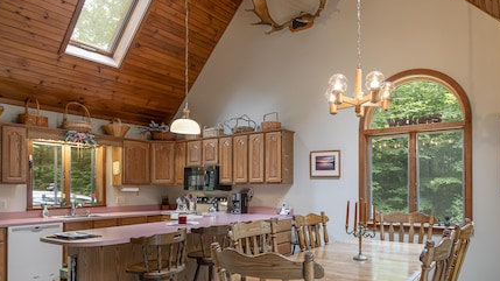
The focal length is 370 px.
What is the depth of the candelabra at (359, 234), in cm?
263.8
